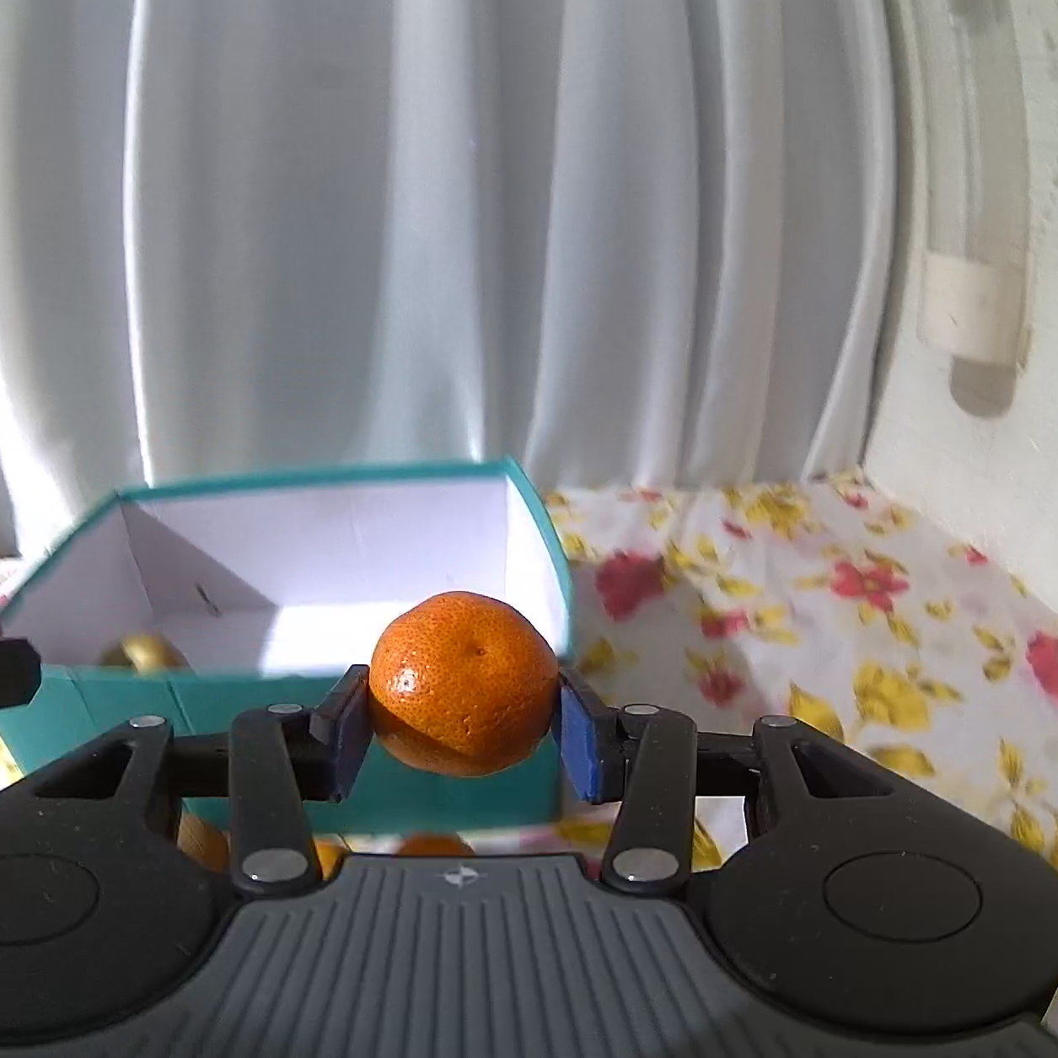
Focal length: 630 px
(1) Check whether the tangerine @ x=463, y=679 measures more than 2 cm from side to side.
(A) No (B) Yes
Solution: (B) Yes
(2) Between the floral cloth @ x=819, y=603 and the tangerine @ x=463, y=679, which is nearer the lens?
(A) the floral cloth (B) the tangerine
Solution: (B) the tangerine
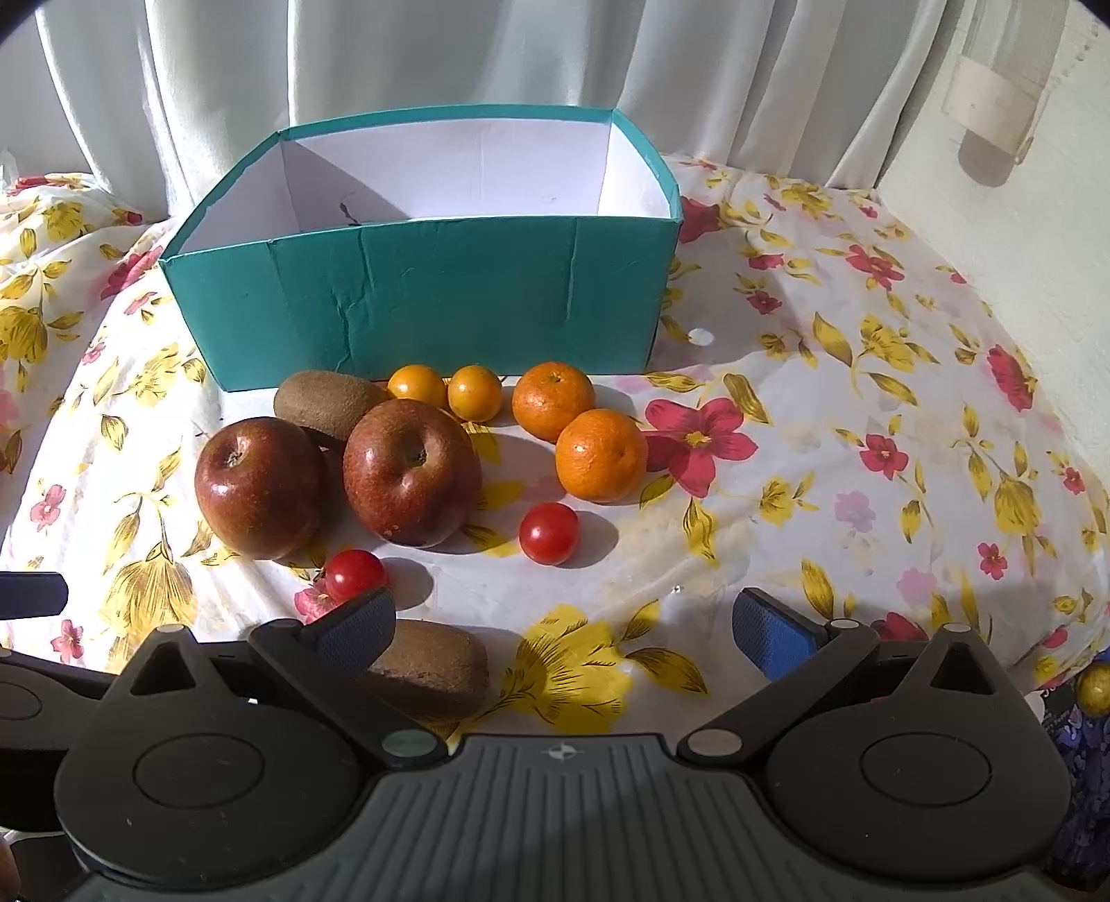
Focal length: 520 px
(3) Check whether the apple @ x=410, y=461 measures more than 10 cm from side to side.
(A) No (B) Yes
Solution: (A) No
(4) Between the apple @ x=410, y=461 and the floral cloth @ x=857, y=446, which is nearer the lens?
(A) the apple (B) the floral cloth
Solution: (A) the apple
